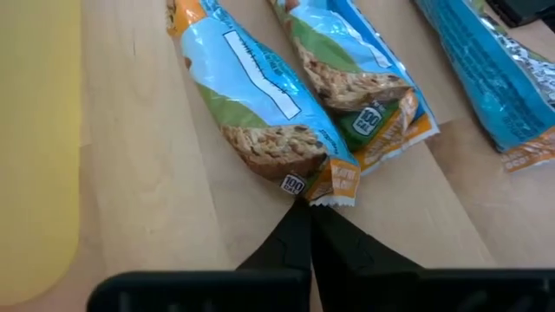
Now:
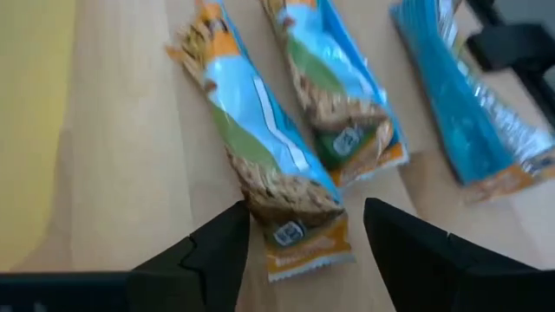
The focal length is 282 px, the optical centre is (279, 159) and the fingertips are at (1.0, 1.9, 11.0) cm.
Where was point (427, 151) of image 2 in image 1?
[458, 120]
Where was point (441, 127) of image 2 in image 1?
[470, 93]
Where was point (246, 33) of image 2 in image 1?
[249, 23]
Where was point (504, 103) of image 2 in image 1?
[539, 59]
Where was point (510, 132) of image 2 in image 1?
[553, 85]
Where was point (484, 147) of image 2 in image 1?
[522, 107]
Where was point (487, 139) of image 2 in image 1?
[524, 98]
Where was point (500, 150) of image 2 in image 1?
[542, 106]
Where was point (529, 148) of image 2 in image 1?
out of view
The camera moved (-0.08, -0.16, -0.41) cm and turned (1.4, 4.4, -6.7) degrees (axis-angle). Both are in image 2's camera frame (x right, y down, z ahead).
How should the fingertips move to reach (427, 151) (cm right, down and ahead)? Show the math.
Same point in image 1: (458, 120)
Lens distortion: small
Corrected for the turn = (458, 120) rotated by (-1.4, -4.4, 6.7) degrees = (431, 147)
Shift in x = 431 − 427 = 4 px, too small to triangulate
Depth ≈ 11.3 cm
Right of the camera = (x − centre x) × depth ÷ focal length = (427 − 279) × 11.3 ÷ 282 = 5.9 cm
Down from the camera = (y − centre y) × depth ÷ focal length = (151 − 159) × 11.3 ÷ 282 = -0.3 cm
Offset = (right, down, depth) − fingertips = (5.9, -0.3, 11.3) − (1.0, 1.9, 11.0) = (4.9, -2.2, 0.3) cm
Would the fingertips close on that exact spot? no
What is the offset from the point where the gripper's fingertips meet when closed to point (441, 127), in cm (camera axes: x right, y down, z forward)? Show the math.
Same point in image 1: (470, 93)
Lens distortion: small
Corrected for the turn = (470, 93) rotated by (-1.4, -4.4, 6.7) degrees = (445, 123)
Shift in x = 445 − 441 = 4 px, too small to triangulate
Depth ≈ 11.9 cm
Right of the camera = (x − centre x) × depth ÷ focal length = (441 − 279) × 11.9 ÷ 282 = 6.8 cm
Down from the camera = (y − centre y) × depth ÷ focal length = (127 − 159) × 11.9 ÷ 282 = -1.4 cm
Offset = (right, down, depth) − fingertips = (6.8, -1.4, 11.9) − (1.0, 1.9, 11.0) = (5.8, -3.3, 0.9) cm
Would the fingertips close on that exact spot? no
